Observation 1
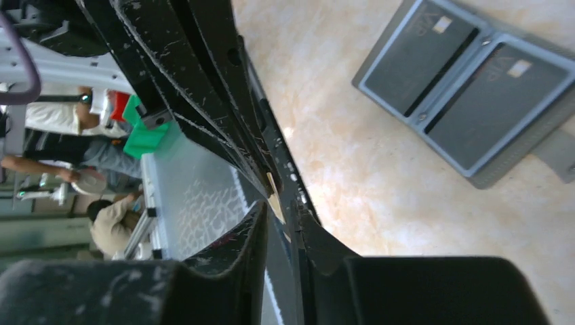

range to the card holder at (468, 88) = 22.9 cm.
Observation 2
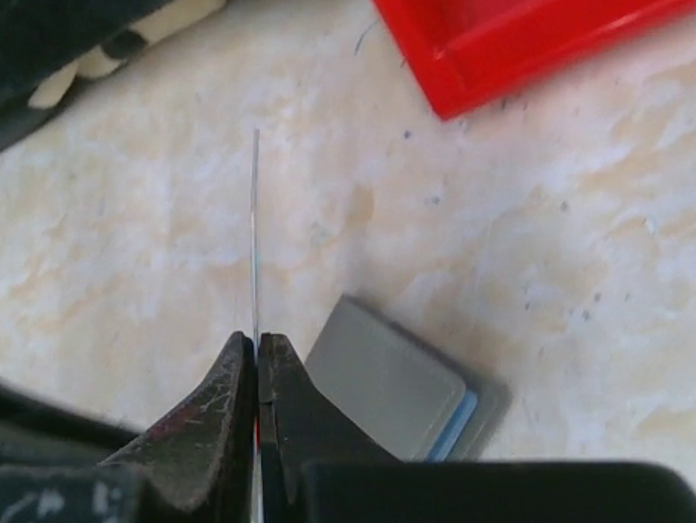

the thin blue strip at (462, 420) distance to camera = 24.9 cm.
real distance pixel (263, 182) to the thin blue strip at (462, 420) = 15.6 cm.
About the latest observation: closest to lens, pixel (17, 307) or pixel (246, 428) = Pixel (246, 428).
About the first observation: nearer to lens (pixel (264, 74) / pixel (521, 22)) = Pixel (521, 22).
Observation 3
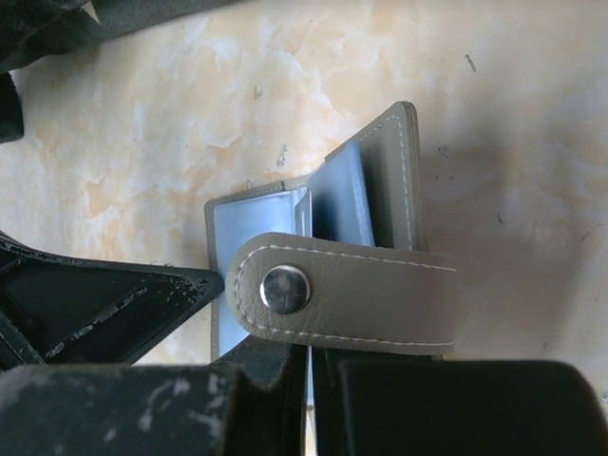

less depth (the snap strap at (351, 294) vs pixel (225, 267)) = The snap strap at (351, 294).
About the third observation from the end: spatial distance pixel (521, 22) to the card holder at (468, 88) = 5.6 cm.
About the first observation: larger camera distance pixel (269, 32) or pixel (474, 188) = Pixel (269, 32).
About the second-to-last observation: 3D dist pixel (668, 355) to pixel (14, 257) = 38.1 cm.
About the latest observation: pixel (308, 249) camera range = 8.6 cm.
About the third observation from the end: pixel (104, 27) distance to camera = 13.3 cm.
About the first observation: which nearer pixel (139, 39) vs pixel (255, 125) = Pixel (139, 39).
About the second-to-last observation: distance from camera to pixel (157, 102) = 37.9 cm.
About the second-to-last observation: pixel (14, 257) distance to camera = 41.8 cm.
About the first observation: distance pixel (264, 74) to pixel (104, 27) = 34.5 cm.
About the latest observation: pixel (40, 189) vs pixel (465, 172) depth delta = 24.8 cm.
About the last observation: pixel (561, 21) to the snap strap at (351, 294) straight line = 11.0 cm.
